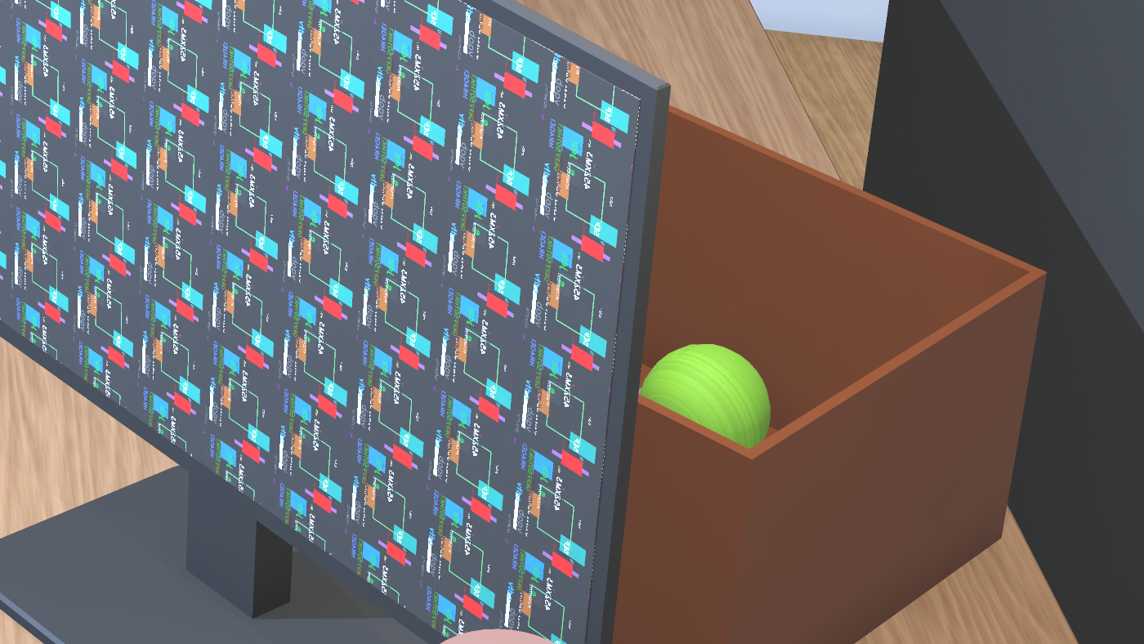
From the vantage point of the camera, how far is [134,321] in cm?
179.0

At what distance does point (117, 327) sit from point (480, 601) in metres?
0.28

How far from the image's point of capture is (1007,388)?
1882mm

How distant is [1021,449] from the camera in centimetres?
271.0

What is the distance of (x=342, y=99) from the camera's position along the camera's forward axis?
1.60 meters

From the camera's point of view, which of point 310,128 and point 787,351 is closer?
point 310,128

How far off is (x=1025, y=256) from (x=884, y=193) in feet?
1.23

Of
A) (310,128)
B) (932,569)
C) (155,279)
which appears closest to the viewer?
(310,128)

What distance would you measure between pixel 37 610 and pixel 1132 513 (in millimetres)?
945

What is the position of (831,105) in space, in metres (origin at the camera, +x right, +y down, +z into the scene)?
(0.324, -0.271, 4.414)

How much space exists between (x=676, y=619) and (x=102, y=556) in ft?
1.03

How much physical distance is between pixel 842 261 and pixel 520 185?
0.45 m

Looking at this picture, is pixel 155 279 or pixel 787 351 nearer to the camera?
pixel 155 279

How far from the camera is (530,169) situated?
1520mm

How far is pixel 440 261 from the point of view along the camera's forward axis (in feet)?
5.21

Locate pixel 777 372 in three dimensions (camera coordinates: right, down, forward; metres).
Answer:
(0.117, 0.029, 2.006)

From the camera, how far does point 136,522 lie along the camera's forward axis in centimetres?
187.9

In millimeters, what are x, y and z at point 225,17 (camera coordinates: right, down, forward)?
(-162, -142, 1651)

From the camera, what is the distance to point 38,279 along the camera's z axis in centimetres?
184.6

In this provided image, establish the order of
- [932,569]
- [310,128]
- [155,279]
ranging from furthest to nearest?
[932,569] → [155,279] → [310,128]

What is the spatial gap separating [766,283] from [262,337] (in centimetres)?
38.0

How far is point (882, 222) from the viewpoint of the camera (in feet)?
6.29

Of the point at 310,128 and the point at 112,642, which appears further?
the point at 112,642
